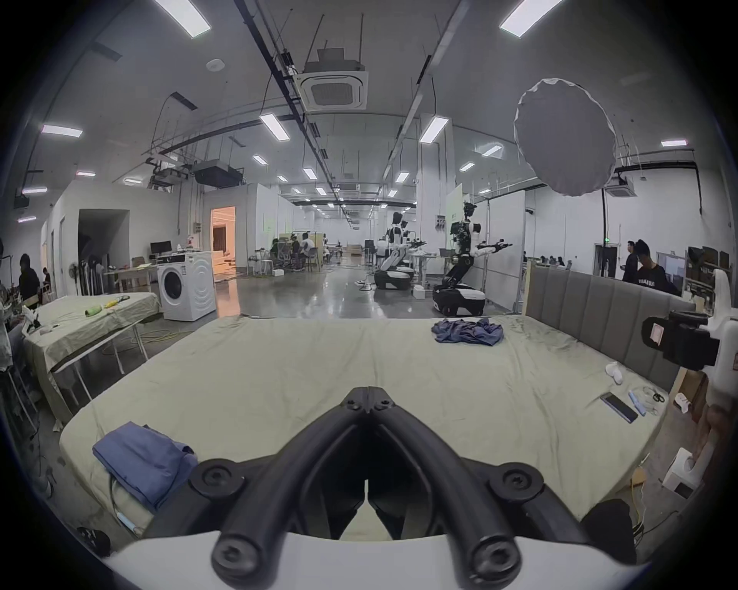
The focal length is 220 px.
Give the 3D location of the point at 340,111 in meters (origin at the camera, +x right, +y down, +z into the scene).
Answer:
(-0.866, -5.678, 5.132)

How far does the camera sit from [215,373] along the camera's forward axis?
557mm

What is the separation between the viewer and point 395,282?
428.6cm

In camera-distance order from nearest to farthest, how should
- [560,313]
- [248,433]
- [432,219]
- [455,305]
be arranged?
[248,433]
[560,313]
[455,305]
[432,219]

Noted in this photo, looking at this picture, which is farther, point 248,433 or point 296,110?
point 296,110

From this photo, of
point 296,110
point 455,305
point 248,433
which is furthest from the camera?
point 296,110

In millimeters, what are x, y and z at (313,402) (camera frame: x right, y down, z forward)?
(-138, 269, 497)

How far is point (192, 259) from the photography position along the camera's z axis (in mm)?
2038

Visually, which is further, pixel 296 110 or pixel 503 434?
pixel 296 110

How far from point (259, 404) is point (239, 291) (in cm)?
434.1

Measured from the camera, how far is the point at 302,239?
22.757 ft

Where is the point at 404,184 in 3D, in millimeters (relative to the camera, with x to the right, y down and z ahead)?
(1415, -4379, 7795)

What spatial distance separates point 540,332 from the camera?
3.063 ft

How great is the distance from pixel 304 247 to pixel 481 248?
5676 mm

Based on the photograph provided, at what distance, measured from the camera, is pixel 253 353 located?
721 mm

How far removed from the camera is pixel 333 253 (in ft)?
25.762

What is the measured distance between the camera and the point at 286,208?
7.392 metres

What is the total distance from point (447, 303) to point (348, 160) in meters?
7.926

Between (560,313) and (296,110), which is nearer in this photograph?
(560,313)

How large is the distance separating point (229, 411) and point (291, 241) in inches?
276.14

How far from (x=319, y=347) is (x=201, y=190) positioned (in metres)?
8.533

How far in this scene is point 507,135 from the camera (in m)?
5.048

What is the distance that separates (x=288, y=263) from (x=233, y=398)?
6.736 metres
